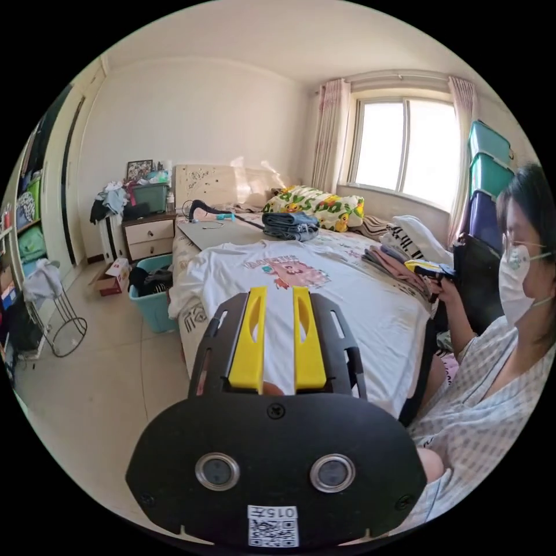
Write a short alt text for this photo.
Gripper above a T-shirt on a bedroom bed
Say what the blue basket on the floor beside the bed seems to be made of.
Plastic
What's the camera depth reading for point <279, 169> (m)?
2.63 meters
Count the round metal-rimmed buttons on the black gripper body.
Two
